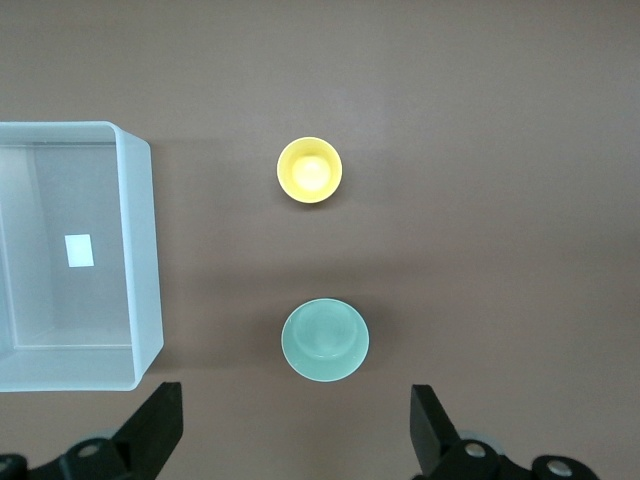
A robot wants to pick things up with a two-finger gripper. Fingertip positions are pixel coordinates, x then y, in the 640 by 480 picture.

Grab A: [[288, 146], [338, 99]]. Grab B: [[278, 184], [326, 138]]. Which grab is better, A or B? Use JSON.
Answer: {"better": "B", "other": "finger_hits_object"}

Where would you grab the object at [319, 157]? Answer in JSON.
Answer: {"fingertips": [[276, 168], [342, 157]]}

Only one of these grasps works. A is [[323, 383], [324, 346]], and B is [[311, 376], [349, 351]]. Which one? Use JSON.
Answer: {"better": "A", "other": "finger_hits_object"}

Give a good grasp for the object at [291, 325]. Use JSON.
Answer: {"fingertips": [[329, 342], [331, 384]]}

